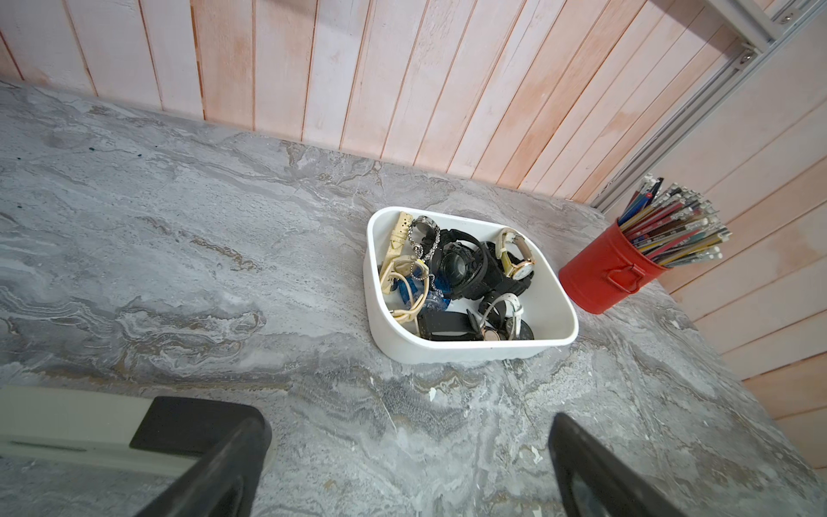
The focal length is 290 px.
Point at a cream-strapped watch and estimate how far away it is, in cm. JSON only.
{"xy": [518, 270], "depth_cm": 34.2}
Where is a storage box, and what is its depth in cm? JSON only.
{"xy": [549, 315], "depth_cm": 35.2}
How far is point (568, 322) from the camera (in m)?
0.328
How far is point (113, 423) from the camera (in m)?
0.157
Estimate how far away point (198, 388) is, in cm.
21.8
